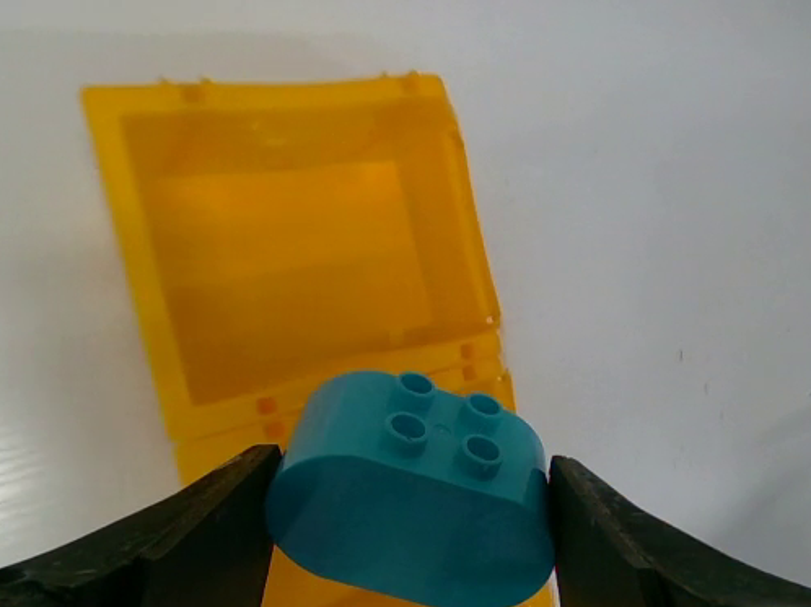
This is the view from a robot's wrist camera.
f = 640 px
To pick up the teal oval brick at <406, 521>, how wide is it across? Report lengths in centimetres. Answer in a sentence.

A gripper closing on the teal oval brick at <406, 521> needs an opening of about 5.4cm.

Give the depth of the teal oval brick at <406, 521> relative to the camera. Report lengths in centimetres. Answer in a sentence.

The range from the camera to the teal oval brick at <406, 521> is 12.8cm.

